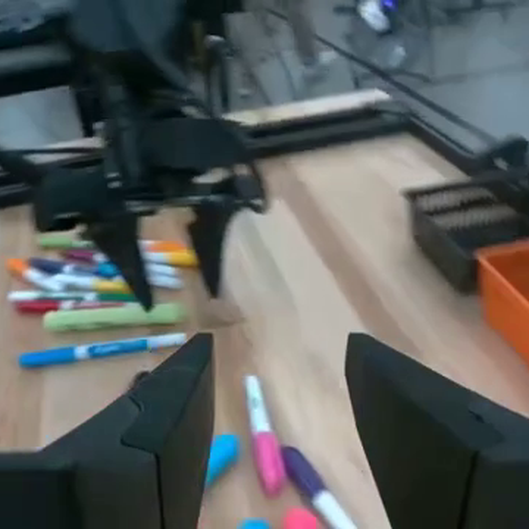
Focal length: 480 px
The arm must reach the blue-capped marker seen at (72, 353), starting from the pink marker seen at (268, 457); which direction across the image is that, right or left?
left
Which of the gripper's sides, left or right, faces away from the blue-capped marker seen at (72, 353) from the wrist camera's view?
right
